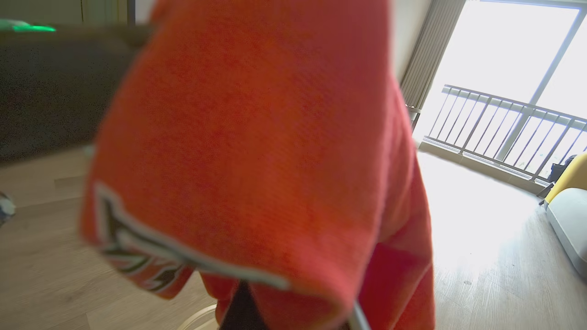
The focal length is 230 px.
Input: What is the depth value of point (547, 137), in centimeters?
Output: I'd say 242 cm.
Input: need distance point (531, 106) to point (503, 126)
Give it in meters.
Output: About 0.33 m.
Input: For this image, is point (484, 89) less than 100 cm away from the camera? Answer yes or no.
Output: no
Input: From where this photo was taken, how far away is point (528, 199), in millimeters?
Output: Its depth is about 2158 mm.
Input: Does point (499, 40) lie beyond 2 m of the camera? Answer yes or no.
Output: yes
